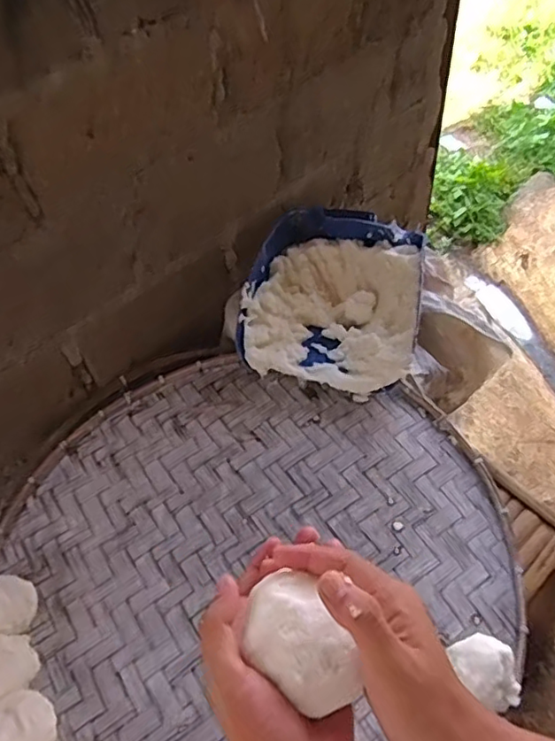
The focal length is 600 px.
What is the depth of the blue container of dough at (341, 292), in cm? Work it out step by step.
Edge pixels: (356, 211), (357, 400)
Physical size ≈ 33.3 cm
Size in pixels = √((357 - 356)² + (400 - 211)²) = 189 px
Depth = focal length · physical size / size in pixels = 600 · 33.3 / 189 = 105.7 cm
